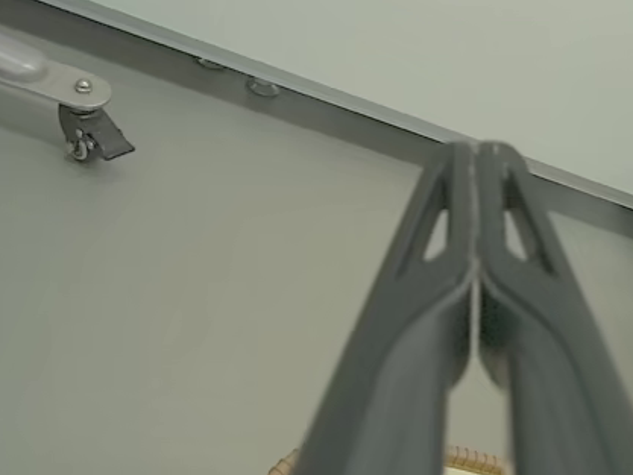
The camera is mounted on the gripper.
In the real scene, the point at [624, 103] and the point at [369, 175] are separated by 298 millimetres, point to point.
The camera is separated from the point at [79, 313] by 645 millimetres.
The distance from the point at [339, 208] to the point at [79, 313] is 278 millimetres.
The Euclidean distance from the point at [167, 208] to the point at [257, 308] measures 133 millimetres.
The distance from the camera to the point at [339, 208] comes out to 806 millimetres.
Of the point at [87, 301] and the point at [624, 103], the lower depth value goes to the point at [87, 301].
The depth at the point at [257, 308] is 695 millimetres.
